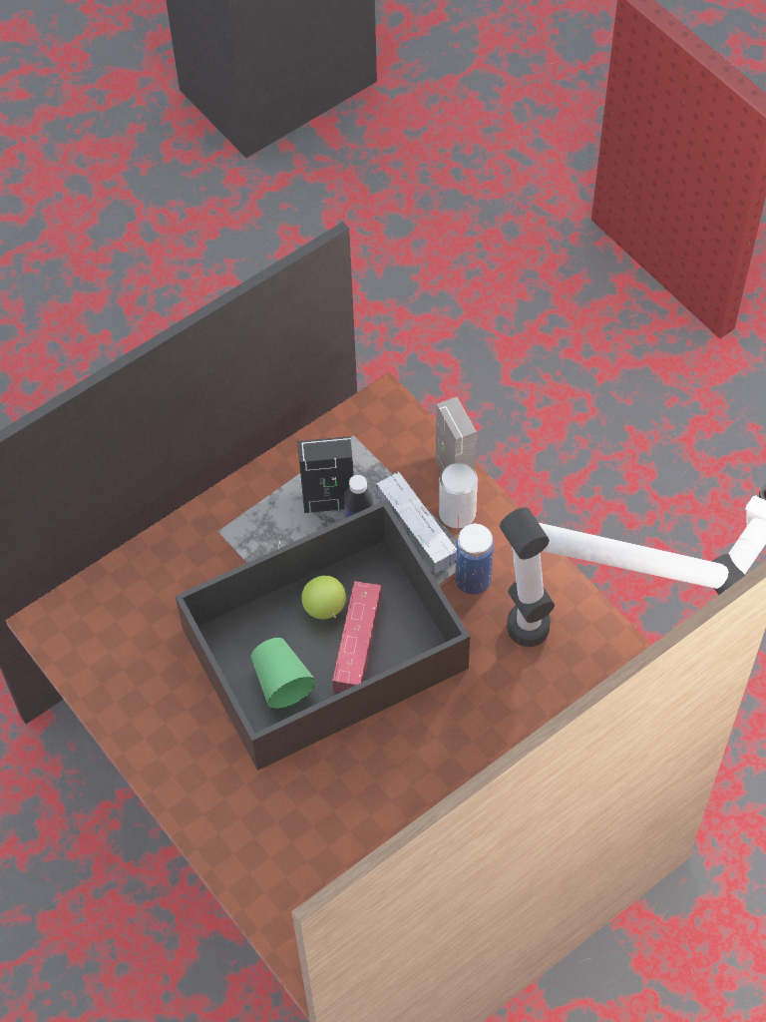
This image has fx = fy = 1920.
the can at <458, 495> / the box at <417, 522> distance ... 0.3 ft
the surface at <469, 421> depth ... 10.9 ft
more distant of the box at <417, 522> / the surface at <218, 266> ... the surface at <218, 266>
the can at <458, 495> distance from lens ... 10.9 ft
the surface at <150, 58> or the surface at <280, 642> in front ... the surface at <280, 642>
